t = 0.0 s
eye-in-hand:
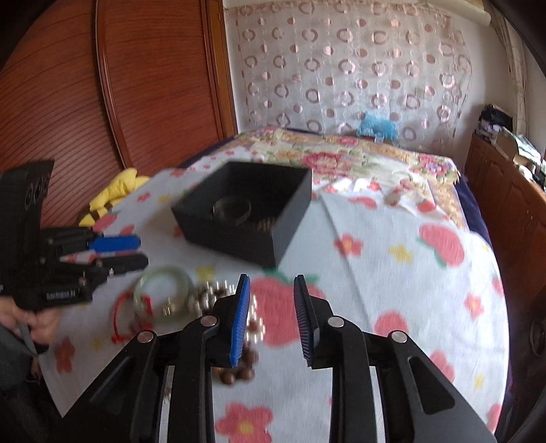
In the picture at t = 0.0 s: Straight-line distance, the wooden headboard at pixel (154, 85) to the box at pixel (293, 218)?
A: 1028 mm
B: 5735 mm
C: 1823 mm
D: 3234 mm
A

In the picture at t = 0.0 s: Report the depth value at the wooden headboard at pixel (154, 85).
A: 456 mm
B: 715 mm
B

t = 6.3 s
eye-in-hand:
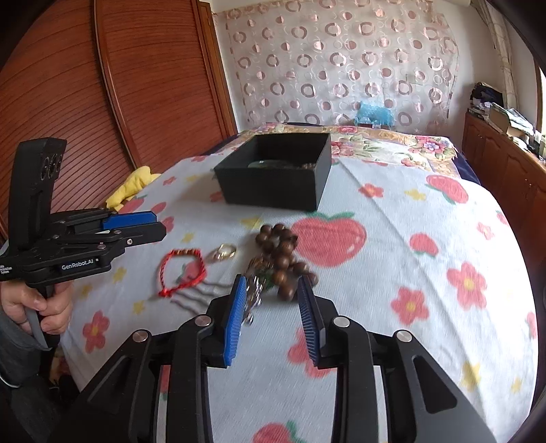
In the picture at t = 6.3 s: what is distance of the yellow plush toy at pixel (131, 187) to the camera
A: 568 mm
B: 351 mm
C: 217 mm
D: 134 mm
A

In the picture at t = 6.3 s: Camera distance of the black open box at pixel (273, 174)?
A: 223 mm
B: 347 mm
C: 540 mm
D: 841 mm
A

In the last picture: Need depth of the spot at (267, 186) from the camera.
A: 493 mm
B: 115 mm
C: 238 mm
C

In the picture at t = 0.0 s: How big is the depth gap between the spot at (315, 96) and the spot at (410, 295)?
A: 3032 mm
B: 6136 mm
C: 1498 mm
C

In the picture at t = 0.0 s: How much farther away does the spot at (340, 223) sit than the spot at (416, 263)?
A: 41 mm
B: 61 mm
B

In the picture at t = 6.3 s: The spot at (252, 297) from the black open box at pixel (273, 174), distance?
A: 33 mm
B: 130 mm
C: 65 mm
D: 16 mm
B

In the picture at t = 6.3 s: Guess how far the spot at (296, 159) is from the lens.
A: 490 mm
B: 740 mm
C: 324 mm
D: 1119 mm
C

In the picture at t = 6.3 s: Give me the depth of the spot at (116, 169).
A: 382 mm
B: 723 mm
B

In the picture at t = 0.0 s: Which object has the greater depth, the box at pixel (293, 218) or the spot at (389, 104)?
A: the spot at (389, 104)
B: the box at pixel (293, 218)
A

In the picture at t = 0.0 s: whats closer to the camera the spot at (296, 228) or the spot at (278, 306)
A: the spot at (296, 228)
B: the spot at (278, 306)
B

